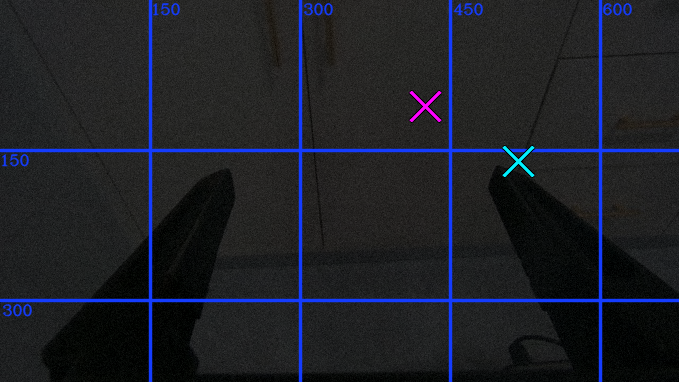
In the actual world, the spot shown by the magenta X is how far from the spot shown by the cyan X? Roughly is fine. 10 inches
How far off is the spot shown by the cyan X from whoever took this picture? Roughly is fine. 27 inches
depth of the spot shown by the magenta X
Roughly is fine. 24 inches
